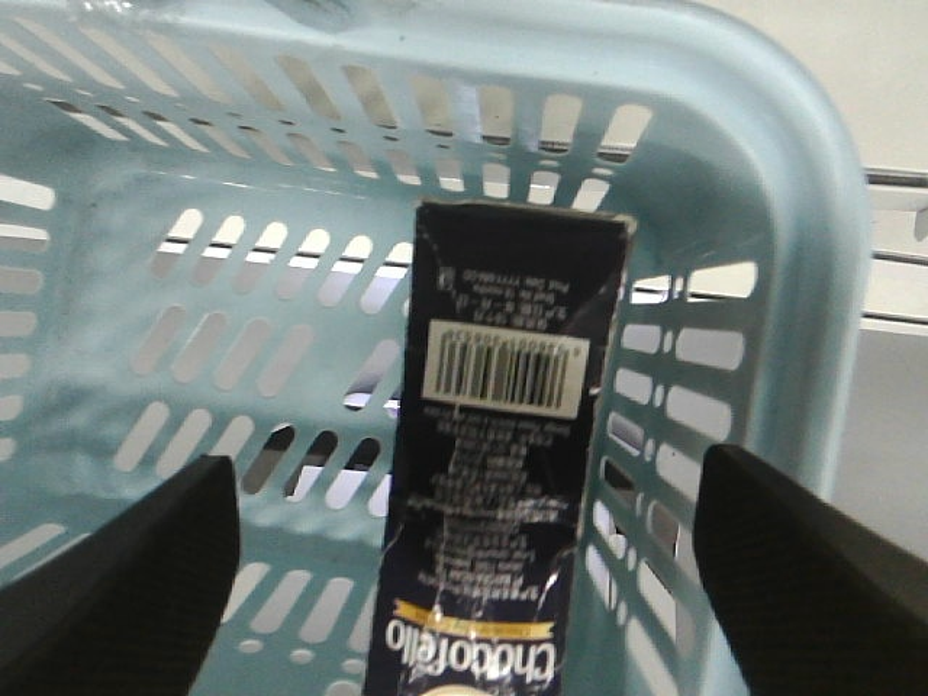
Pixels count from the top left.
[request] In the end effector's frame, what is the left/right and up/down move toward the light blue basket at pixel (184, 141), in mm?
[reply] left: 102; up: 38
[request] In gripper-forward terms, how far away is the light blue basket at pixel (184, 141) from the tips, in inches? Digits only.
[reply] 6.8
